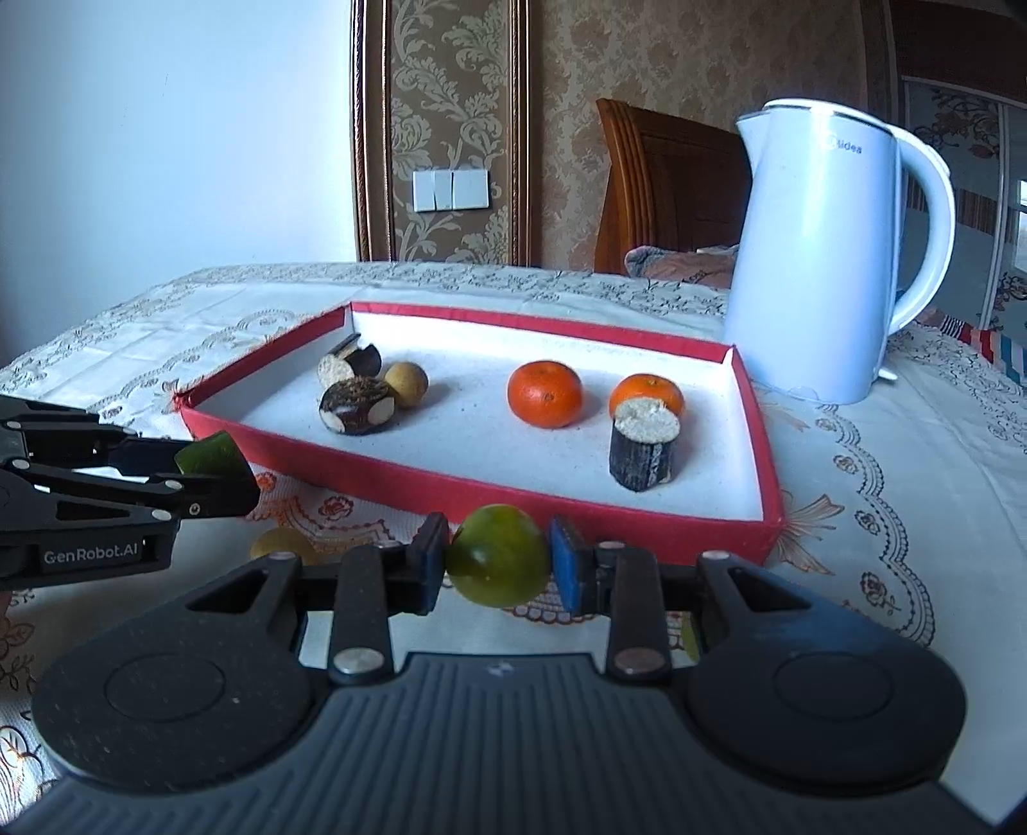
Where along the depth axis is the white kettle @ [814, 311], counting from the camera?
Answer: About 29.7 cm.
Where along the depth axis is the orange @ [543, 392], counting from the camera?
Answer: About 26.1 cm.
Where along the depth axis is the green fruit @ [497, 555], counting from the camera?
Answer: About 12.3 cm.
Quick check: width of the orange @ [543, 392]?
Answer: My estimate is 4.3 cm.
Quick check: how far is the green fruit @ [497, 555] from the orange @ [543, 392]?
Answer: Straight line: 14.7 cm.
